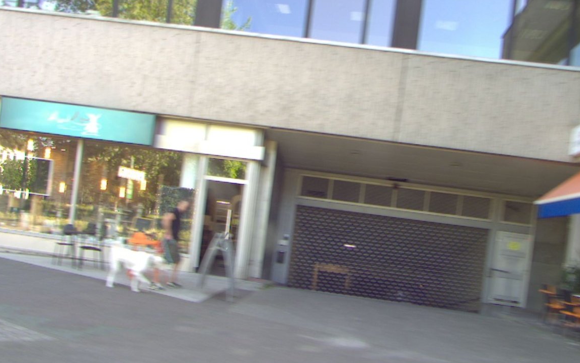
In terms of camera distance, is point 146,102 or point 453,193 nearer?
point 146,102

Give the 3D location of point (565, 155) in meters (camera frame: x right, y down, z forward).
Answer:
(6.03, -0.56, 10.66)

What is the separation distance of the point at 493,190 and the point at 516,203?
0.79 metres

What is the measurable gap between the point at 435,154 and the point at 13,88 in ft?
32.9

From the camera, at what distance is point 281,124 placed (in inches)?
456

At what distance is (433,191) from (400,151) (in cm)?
277

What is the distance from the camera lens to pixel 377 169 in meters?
13.6

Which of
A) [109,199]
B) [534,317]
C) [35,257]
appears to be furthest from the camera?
[109,199]

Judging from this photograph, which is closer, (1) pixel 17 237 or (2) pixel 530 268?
(1) pixel 17 237

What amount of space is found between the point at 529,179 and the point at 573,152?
1.77 meters

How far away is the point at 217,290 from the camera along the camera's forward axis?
9.95 meters

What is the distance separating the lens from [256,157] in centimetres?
1176

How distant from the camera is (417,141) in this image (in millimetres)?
11147

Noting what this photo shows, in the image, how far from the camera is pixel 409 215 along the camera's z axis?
552 inches

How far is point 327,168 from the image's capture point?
14.2m

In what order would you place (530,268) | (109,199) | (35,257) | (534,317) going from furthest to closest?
(109,199), (530,268), (35,257), (534,317)

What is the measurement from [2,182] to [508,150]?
11971 mm

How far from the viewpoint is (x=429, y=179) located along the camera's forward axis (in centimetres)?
1367

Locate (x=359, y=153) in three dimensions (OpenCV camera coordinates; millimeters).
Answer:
(1762, -652, 12486)

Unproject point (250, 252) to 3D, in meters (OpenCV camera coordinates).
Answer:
(-0.96, 1.73, 12.55)

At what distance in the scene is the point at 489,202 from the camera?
45.4ft

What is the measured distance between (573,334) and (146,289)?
8135 mm

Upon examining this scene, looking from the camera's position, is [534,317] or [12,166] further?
[12,166]
